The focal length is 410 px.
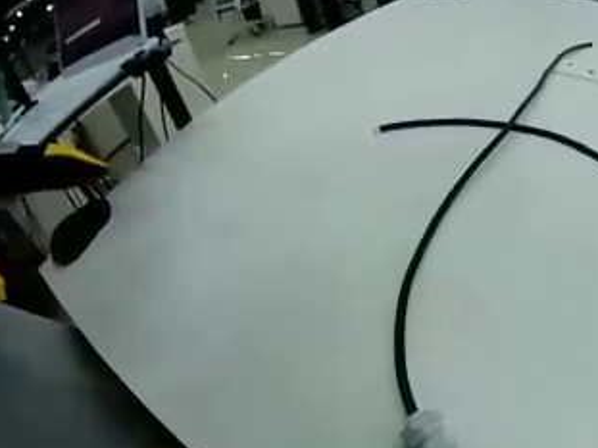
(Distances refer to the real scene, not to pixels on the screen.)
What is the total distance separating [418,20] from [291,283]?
659mm

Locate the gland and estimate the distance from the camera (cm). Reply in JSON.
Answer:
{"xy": [427, 439], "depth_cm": 16.8}

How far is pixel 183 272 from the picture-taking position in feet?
1.15

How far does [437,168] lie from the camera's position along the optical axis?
0.34m

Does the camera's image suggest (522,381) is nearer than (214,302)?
Yes

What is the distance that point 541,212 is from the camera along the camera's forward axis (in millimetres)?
266

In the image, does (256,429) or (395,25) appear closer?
(256,429)

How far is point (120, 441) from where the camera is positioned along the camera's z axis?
0.24 meters

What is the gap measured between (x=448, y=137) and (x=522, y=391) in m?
0.26

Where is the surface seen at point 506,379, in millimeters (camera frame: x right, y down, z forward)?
(111, 83, 187)

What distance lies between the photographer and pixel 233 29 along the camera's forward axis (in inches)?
173.53

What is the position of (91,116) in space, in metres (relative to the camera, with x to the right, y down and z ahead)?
(-1.500, -0.814, 2.561)

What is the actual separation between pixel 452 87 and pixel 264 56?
132.04 inches

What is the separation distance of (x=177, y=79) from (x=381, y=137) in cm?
180.9

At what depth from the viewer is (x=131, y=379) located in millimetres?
280

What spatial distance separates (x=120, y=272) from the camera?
1.272 feet

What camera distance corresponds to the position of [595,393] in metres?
0.16

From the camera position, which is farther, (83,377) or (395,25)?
(395,25)
